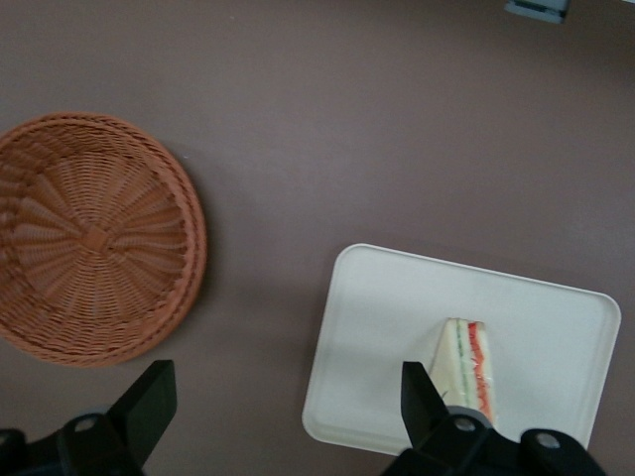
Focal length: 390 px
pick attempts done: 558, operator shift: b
**Please tell me the depth of the tray located at (397, 328) as seen from the camera. Reply in plain English.**
Maybe 50.0 centimeters.

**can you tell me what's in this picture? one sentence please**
a robot gripper's dark fingers reach in over a plain brownish-grey surface with a round woven basket on the left and a white tray holding a sandwich wedge on the right.

**Give me the depth of the surface at (207, 378). Reply in plain English.**
Roughly 50.3 centimeters from the viewpoint.

**From this vantage point, how far off is the surface at (163, 35)? Reply in plain English.**
I'd say 47.6 centimeters.

**Compute the norm of the vector from the tray located at (397, 328) to the surface at (207, 378). Reply in plain English.**
25.6 centimeters or so.

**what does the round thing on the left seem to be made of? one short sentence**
it looks like woven wicker or something similar.

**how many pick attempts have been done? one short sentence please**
558 pick attempts have been done.

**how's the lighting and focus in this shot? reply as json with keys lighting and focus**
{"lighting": "dim and soft", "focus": "mostly clear, a bit soft"}

